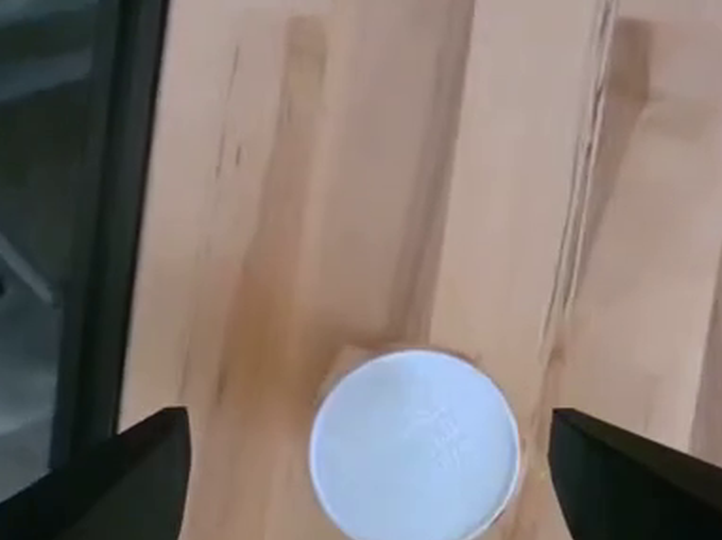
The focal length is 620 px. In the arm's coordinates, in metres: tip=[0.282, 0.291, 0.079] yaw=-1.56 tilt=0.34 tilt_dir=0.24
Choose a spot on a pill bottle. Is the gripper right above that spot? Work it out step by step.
Pill bottle: at (418, 454)
Spot straight below the gripper: (378, 410)
Error right in the image ≈ 0.009 m
Error up in the image ≈ -0.010 m
Image right, in the arm's axes = (cos(yaw), sin(yaw)) = (cos(-1.56), sin(-1.56)) = (0.011, -1.000)
Image up, in the arm's axes = (-sin(yaw), cos(yaw)) = (1.000, 0.011)
Move = error right × image right + error up × image up = 0.009 × (0.011, -1.000) + (-0.010) × (1.000, 0.011) = (-0.010, -0.009) m
Target = tip + move = (0.282, 0.291) + (-0.010, -0.009) = (0.272, 0.282) m
Length of the move = √((-0.010)² + (-0.009)²) = 0.013 m
Lined up (within 0.02 m)? 0.013 < 0.02, so yes
